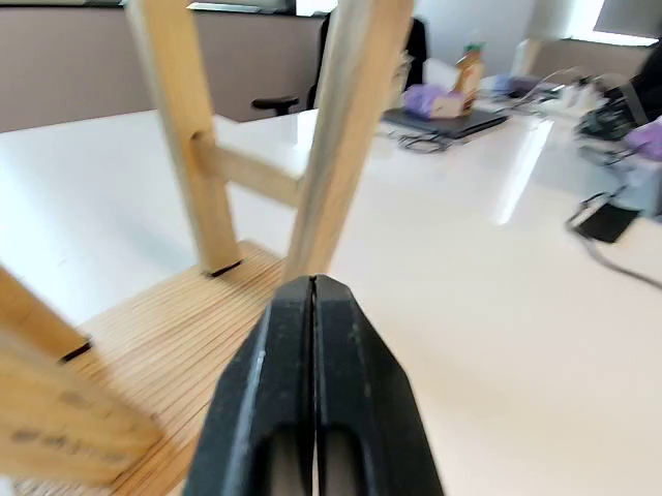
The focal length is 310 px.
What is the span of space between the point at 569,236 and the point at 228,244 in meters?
0.432

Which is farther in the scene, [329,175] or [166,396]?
[166,396]

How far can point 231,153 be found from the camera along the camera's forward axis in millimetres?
220

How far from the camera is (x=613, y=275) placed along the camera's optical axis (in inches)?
14.00

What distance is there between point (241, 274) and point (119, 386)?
0.129 m

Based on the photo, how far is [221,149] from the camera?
0.734 feet

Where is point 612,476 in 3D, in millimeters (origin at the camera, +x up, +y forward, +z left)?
(-132, 192, -182)

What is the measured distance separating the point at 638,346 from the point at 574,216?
24.9cm

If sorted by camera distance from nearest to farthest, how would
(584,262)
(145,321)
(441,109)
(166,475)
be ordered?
(166,475) → (145,321) → (584,262) → (441,109)

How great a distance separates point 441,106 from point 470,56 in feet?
0.478

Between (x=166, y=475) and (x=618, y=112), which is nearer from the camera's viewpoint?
(x=166, y=475)

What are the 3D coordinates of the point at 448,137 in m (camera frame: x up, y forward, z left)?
(0.293, 0.719, -0.288)

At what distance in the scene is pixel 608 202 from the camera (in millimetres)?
504

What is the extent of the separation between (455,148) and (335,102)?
2.148ft

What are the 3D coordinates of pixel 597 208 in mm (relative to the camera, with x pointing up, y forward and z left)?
(88, 481, -422)

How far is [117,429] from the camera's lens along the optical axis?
158 mm

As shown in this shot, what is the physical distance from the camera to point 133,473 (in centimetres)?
17.1

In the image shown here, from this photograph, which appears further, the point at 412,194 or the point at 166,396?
the point at 412,194

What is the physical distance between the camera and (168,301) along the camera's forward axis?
26.8 cm

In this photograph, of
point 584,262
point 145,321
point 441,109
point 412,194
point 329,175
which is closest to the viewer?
point 329,175

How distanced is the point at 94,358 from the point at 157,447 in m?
0.086

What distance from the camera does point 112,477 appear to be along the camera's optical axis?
164mm

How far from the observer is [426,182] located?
526 millimetres
